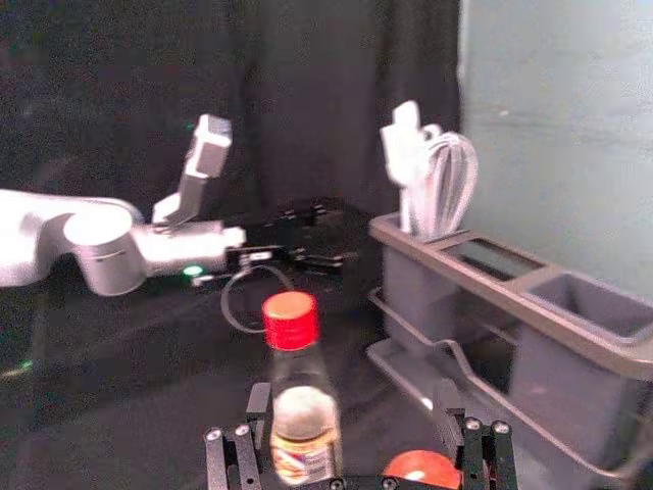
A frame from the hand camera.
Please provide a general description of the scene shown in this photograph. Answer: A clear bottle with a red cap and a rounded red object stand near the gripper at the bottom of the view, on a dark surface. A white and grey robotic arm extends from the left, and a grey compartmented holder containing a bundled white cable stands on the right. Dark fabric and a pale blue-grey surface form the background.
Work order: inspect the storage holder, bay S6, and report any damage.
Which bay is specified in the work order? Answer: Bay S6
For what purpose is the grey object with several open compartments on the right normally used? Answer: It is normally used to hold and organise small items.
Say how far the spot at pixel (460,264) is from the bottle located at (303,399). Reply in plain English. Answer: Somewhere around 14.3 cm.
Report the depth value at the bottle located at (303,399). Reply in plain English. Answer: Roughly 22.4 cm.
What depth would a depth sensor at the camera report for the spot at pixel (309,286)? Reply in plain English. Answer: It's roughly 58.1 cm from the lens.
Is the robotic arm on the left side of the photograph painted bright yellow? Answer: No, the robotic arm is white and grey.
